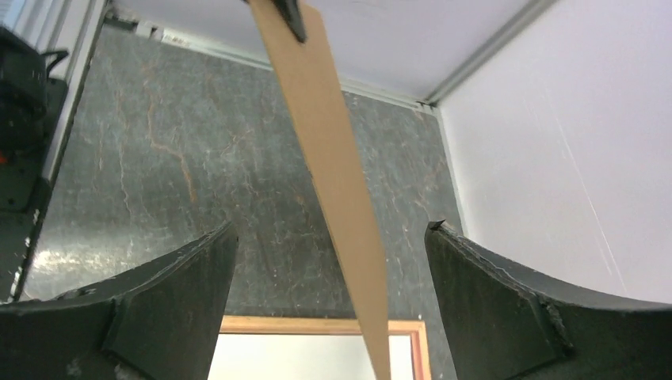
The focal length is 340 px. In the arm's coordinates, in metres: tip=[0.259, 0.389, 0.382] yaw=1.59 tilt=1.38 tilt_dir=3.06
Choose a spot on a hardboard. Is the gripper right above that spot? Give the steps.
Hardboard: at (302, 61)
Going straight down, the gripper lands at: (199, 316)
Gap right in the picture: about 0.008 m
Gap up in the picture: about 0.172 m
Picture right, in the arm's axes = (cos(yaw), sin(yaw)) = (cos(1.59), sin(1.59)) = (-0.019, 1.000)
Picture up, in the arm's axes = (-sin(yaw), cos(yaw)) = (-1.000, -0.019)
Move = gap right * picture right + gap up * picture up = 0.008 * (-0.019, 1.000) + 0.172 * (-1.000, -0.019) = (-0.172, 0.005) m
New position = tip + move = (0.259, 0.389) + (-0.172, 0.005) = (0.087, 0.394) m
Distance to move = sqrt((-0.172)^2 + 0.005^2) = 0.172 m
Lined up (within 0.02 m)? 0.172 >= 0.02, so no
